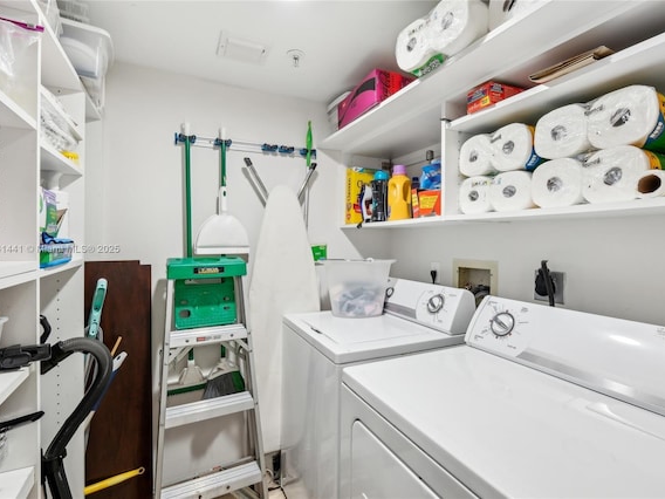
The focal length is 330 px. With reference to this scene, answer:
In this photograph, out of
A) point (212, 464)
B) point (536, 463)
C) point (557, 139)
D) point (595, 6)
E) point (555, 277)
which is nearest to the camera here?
point (536, 463)

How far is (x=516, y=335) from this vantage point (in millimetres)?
1195

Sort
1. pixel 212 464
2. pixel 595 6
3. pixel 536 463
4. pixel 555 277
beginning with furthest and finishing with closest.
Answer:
pixel 212 464 > pixel 555 277 > pixel 595 6 > pixel 536 463

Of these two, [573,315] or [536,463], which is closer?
[536,463]

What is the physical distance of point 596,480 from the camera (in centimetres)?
60

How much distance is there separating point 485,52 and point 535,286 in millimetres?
947

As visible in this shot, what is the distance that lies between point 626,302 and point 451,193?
0.73m

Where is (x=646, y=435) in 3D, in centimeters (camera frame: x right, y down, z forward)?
(72, 43, 73)

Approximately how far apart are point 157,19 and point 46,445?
183 centimetres

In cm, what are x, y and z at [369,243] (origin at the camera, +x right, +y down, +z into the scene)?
(28, -5, 241)

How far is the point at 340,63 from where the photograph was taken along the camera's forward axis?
68.9 inches

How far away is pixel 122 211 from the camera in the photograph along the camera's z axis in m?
1.81

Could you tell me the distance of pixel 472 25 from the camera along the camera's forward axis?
3.43 ft

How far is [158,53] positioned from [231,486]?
7.04 ft

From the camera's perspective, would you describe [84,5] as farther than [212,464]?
No

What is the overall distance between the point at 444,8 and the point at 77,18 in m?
1.44

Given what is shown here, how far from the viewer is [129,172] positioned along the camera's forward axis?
1.82 meters

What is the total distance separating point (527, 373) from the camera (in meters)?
1.08

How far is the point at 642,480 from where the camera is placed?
1.95ft

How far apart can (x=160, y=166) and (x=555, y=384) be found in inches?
81.3

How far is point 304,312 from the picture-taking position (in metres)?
1.99

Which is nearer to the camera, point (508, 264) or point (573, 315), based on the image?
point (573, 315)

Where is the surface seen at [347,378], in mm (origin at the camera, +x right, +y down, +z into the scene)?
(53, 450, 1145)
